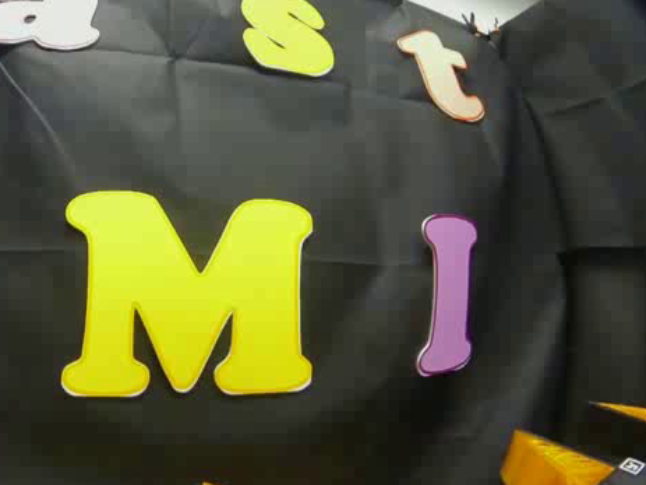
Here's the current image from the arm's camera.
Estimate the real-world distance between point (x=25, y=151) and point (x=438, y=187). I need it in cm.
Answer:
65.3
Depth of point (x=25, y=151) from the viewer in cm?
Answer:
49.4
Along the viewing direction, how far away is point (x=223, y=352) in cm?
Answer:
54.1
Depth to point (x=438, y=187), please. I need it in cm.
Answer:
76.5
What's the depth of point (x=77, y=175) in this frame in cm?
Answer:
51.5
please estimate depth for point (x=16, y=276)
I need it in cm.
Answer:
44.2
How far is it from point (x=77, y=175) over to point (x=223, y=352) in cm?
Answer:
32.8
